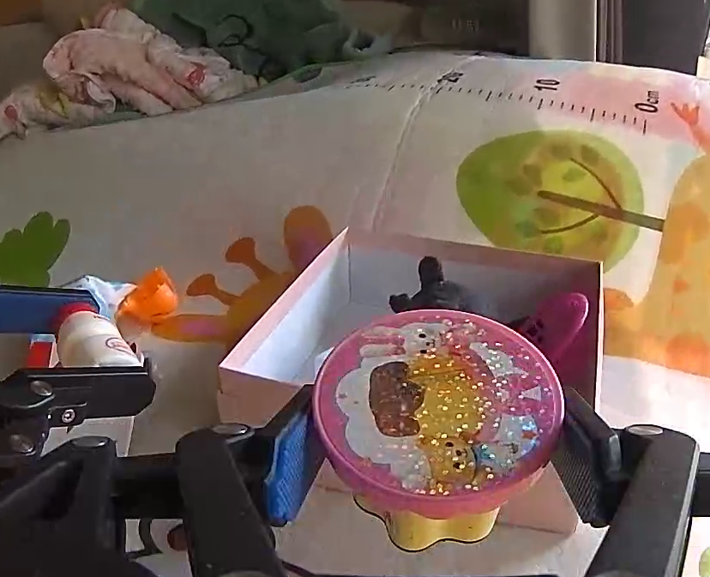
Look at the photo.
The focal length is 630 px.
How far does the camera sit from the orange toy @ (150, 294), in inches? 19.3 in
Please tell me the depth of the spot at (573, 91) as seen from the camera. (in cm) 57.7 cm
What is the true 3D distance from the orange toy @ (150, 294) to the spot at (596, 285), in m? 0.333 m
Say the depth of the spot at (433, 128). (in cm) 56.8 cm
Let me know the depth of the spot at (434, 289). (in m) 0.403 m
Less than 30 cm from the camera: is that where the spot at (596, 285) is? nope
